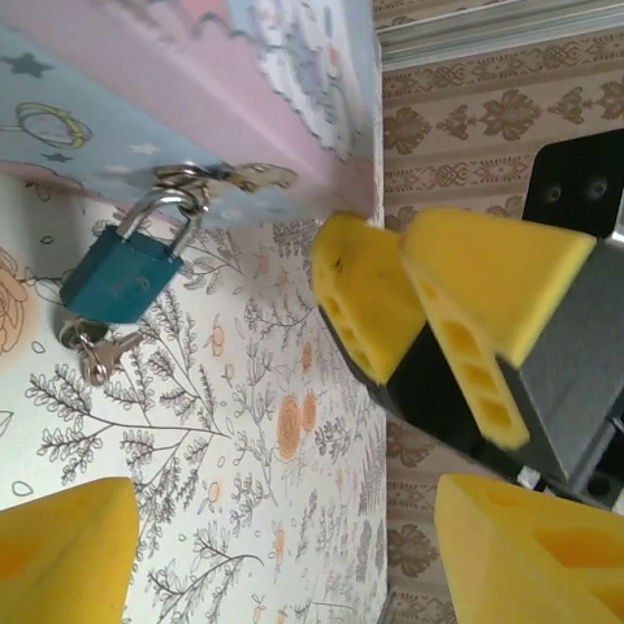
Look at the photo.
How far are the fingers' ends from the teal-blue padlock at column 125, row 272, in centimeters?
Approximately 7.3 cm.
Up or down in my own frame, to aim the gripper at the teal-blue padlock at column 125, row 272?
Up.
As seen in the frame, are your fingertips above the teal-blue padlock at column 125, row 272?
No.
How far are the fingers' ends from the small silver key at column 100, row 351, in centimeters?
Approximately 9.1 cm.
